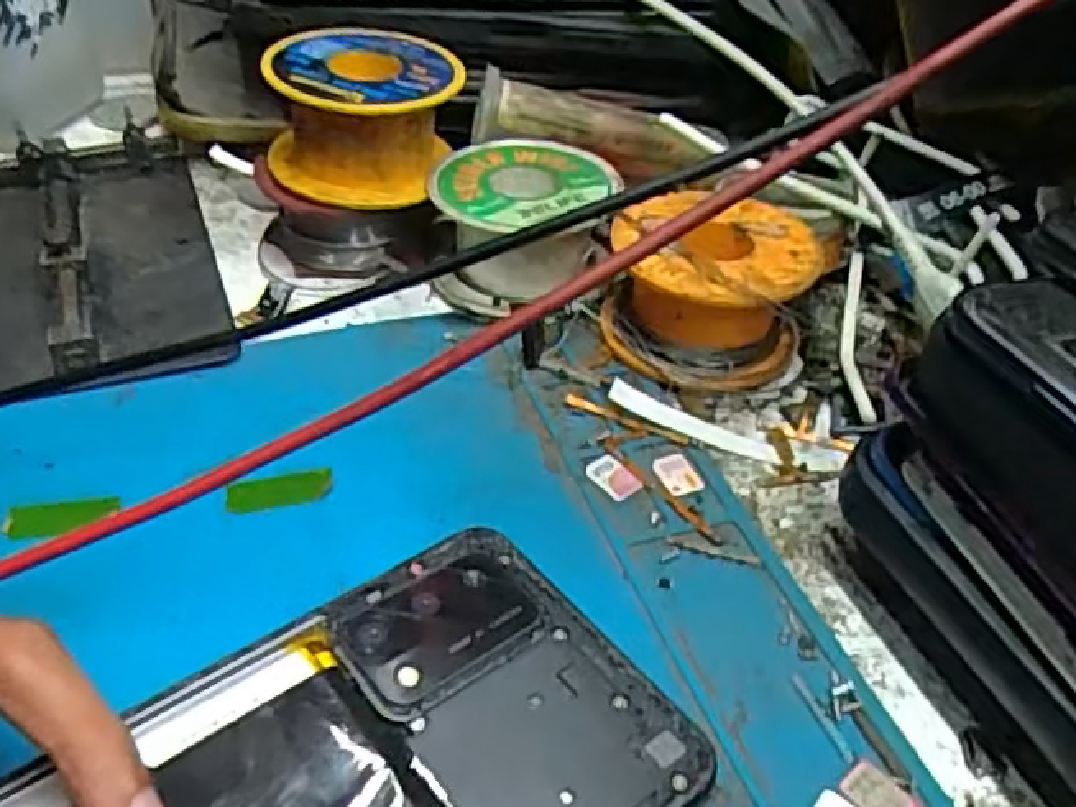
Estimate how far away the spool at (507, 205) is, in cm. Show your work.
Endpoints: (428, 185), (622, 185)
Real span ≈ 5.6 cm
Apparent span = 622 − 428 = 194 px
Focal length ≈ 950 px
Distance = focal length × real span / apparent span = 950 × 5.6 / 194 = 27.4 cm
